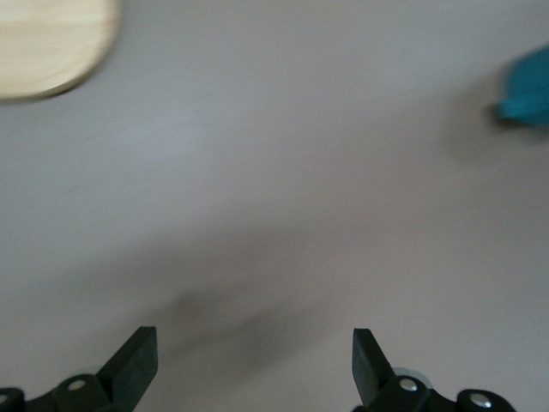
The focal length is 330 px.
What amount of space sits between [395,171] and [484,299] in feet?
0.580

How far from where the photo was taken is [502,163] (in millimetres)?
348

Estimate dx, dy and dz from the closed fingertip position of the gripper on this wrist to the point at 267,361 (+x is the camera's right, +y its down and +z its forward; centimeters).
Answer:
(0.2, 7.0, 12.4)

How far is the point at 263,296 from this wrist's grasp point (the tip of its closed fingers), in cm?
12.1

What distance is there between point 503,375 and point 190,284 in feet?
1.171

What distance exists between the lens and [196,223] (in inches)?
10.45

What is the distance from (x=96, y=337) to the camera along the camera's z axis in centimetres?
25.0

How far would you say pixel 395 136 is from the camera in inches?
12.22

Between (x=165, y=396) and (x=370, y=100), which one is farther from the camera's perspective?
(x=370, y=100)

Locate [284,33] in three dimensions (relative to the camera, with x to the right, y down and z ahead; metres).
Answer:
(0.006, -0.148, 0.276)

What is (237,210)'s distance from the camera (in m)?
0.274

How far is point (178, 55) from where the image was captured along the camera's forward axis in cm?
25.5

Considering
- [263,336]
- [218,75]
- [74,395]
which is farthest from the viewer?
[263,336]

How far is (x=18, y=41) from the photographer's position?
220 millimetres

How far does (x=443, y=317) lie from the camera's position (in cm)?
33.8

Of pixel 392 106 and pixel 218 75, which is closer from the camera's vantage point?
pixel 218 75

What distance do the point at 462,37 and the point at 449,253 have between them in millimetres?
215

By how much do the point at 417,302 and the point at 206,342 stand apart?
0.206 m

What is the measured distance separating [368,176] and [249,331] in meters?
0.174

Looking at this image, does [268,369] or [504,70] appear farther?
[504,70]

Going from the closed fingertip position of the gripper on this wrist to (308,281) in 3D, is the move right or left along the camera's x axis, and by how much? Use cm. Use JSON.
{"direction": "right", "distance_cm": 3.8}

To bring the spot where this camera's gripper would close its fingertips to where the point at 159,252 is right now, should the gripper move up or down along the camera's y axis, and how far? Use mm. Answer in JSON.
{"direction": "up", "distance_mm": 29}

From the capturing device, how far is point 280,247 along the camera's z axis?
0.938ft

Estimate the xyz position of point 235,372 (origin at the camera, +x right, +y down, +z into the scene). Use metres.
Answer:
(-0.035, 0.139, 0.281)

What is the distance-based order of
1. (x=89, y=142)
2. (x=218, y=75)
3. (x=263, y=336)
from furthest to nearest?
(x=263, y=336) → (x=218, y=75) → (x=89, y=142)

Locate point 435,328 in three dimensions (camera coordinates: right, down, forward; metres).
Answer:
(0.161, 0.121, 0.336)

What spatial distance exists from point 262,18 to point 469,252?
0.988 feet
